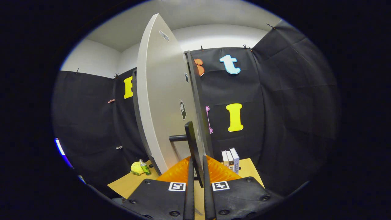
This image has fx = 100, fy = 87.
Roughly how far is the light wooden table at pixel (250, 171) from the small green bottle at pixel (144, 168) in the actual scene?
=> about 86.4 cm
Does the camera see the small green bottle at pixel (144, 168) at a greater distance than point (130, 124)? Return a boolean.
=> false
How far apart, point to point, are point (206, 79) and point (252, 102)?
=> about 52.5 cm
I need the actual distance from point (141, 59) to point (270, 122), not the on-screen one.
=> about 111.8 cm
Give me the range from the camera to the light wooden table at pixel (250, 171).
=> about 56.4 cm
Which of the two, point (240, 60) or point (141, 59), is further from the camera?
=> point (240, 60)
